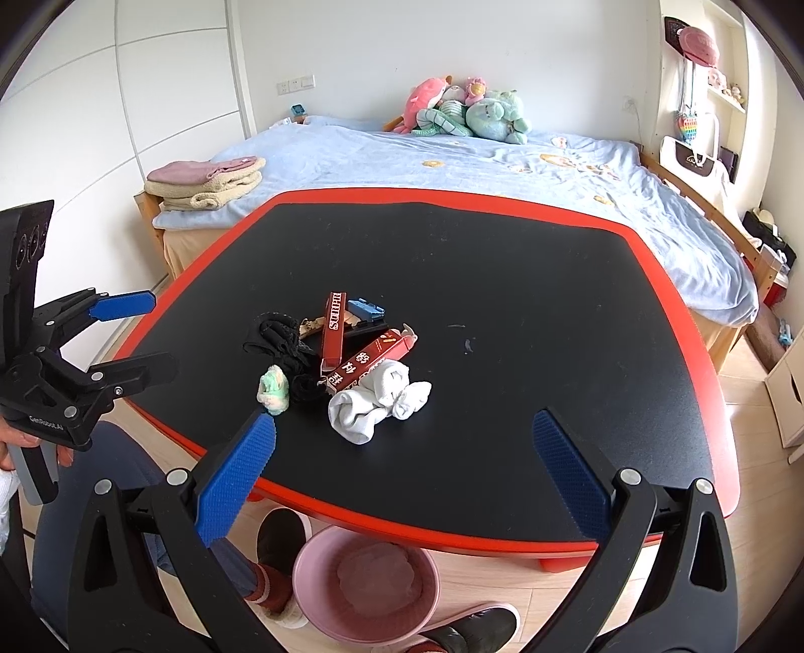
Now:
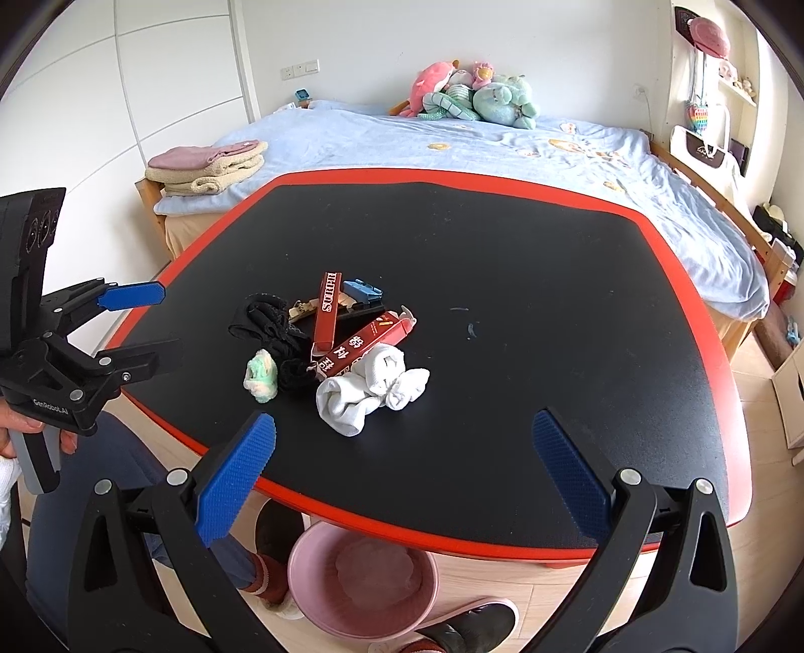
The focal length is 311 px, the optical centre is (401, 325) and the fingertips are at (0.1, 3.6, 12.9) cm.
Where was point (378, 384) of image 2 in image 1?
[385, 396]
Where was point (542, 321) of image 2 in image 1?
[534, 336]
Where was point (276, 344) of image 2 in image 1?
[287, 360]
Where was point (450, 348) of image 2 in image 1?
[450, 363]
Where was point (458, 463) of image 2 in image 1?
[459, 467]
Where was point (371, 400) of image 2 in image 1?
[379, 411]
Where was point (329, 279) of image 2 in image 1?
[335, 299]
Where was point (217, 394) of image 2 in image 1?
[225, 405]
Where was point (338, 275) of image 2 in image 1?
[343, 295]
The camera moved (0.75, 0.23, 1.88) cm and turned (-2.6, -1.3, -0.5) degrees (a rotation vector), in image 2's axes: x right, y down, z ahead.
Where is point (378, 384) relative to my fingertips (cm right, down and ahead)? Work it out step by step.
In image 1: (385, 396)
Lens distortion: small
With the camera's turn undone = (385, 396) rotated by (2.6, 1.3, 0.5) degrees = (392, 381)
Shift in x = 392 - 378 = 14 px
Pixels from centre = 392 - 401 = -9 px
Depth = (focal length · move right - pixels from centre · move ahead) / shift = (311 · 0.75 - (-9) · 1.88) / 14 = (233.25 - (-16.92)) / 14 = 250.17 / 14 = 17.9 cm
Right of the camera = (x - centre x) · depth / focal length = (378 - 401) · 17.9 / 311 = -1.3 cm
Down from the camera = (y - centre y) · depth / focal length = (384 - 325) · 17.9 / 311 = 3.4 cm
Offset = (right, down, depth) - fingertips = (-1.3, 3.4, 17.9) - (0.1, 3.6, 12.9) = (-1.4, -0.2, 5.0) cm
Would the fingertips close on that exact spot? no
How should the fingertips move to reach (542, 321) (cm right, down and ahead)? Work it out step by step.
In image 1: (534, 336)
Lens distortion: small
With the camera's turn undone = (534, 336) rotated by (2.6, 1.3, 0.5) degrees = (542, 323)
Shift in y = 323 - 321 = 2 px, too small to triangulate
Estimated depth ≈ 24.9 cm
Right of the camera ≈ 12.2 cm
Down from the camera ≈ -0.3 cm
Offset = (right, down, depth) - fingertips = (12.2, -0.3, 24.9) - (0.1, 3.6, 12.9) = (12.1, -3.9, 12.0) cm
Would the fingertips close on that exact spot? no
